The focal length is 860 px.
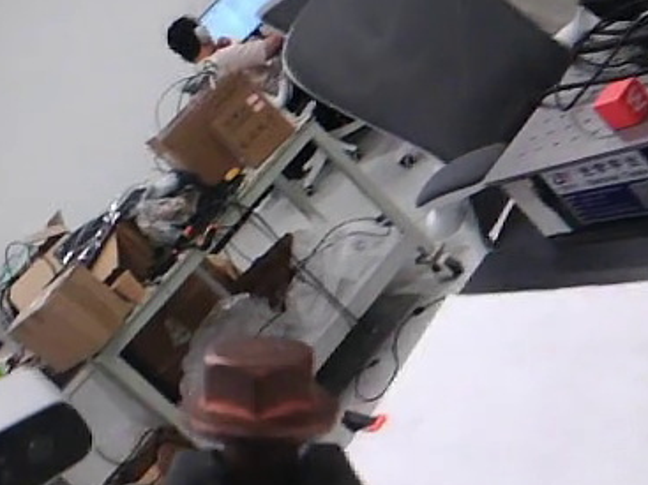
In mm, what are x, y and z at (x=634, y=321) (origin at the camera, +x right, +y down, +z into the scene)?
(223, 57, 650)

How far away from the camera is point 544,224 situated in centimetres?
91.2

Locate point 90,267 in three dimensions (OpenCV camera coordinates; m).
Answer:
(-0.632, 0.067, 2.311)

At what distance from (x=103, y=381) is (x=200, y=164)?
659 mm

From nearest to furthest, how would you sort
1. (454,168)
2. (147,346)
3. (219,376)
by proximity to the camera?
(219,376), (454,168), (147,346)

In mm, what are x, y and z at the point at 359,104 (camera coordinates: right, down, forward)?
(60, -236, 1495)

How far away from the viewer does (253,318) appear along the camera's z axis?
2.60m

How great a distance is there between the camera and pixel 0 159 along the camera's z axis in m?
3.44

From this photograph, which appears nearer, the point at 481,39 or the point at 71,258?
the point at 481,39

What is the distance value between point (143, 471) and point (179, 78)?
1.92 m

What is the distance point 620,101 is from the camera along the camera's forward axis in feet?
2.55

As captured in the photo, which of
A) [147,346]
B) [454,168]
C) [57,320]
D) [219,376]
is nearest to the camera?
[219,376]

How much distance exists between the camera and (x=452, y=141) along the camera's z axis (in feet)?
4.96

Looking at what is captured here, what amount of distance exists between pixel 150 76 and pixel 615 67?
117.51 inches

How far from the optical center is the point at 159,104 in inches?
144.49

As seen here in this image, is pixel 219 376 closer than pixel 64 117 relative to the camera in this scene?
Yes

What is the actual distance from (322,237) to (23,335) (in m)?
1.02

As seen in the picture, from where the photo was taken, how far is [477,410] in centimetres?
70.0

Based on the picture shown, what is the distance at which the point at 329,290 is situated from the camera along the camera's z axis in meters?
2.62

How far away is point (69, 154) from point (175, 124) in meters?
1.32

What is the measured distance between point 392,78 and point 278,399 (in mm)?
1452

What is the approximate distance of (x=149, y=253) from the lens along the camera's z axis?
236.4cm

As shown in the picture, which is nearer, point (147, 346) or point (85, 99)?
point (147, 346)
